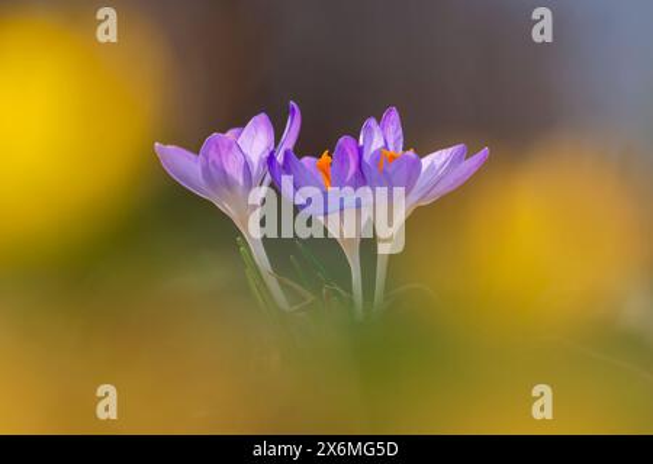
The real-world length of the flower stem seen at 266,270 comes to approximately 3 centimeters.
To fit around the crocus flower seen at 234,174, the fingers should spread 4 centimeters.
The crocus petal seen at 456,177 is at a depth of 42 centimeters.
